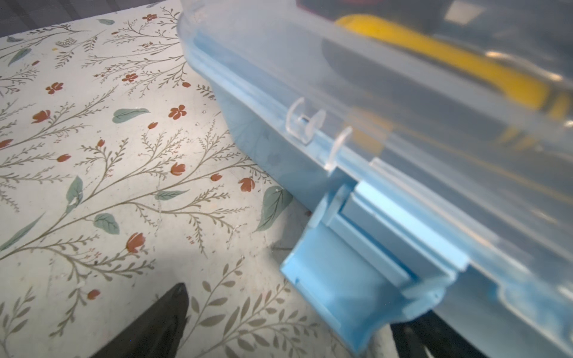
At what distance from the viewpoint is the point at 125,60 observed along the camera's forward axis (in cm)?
22.7

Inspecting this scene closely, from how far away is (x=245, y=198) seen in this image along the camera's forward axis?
0.14 metres

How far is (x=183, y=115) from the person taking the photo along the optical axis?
7.15 inches

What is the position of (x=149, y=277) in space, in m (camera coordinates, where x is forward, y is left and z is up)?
(0.118, 0.081, -0.054)

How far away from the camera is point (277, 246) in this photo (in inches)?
4.89

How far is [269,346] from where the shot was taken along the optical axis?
0.10 m

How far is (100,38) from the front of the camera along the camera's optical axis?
0.25 m

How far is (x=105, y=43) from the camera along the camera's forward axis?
0.24 meters

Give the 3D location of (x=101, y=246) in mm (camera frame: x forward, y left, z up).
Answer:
(128, 118, -40)

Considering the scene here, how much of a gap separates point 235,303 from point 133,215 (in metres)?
0.09

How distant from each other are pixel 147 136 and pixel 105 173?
0.131ft

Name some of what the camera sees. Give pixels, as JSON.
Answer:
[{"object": "blue latch", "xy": [341, 279]}]

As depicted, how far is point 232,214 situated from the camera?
0.14m

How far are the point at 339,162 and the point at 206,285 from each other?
0.10 metres

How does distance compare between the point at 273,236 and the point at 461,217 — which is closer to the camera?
the point at 461,217

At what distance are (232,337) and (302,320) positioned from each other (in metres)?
0.04

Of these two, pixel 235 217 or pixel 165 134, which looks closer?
pixel 235 217

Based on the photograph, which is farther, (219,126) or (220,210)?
(219,126)
